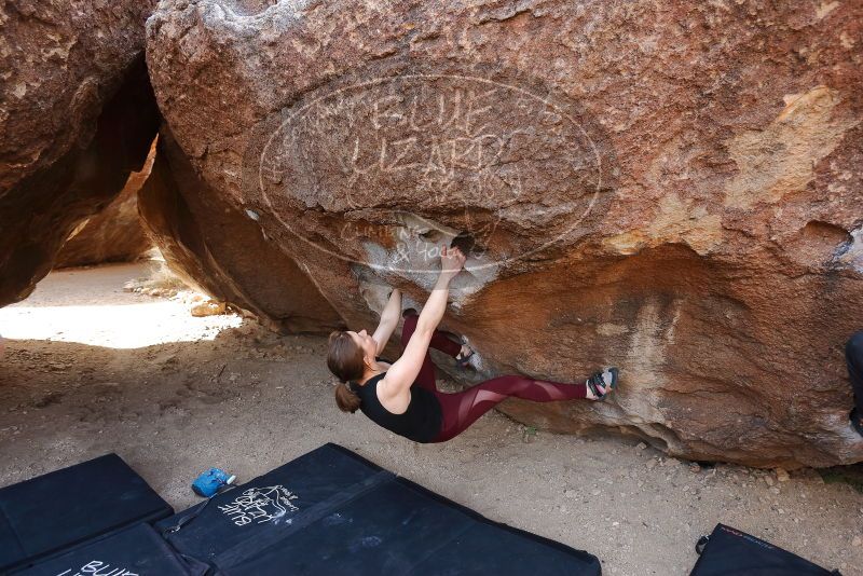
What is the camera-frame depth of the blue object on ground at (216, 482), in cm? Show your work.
Opposite edges: (197, 495), (234, 474)
Actual size across the line of sight ~ 19.4 cm
Size in pixels = sqrt((234 - 197)**2 + (495 - 474)**2) = 43 px
Focal length ~ 590 px
Distance = focal length * actual size / size in pixels = 590 * 19.4 / 43 = 266.2 cm
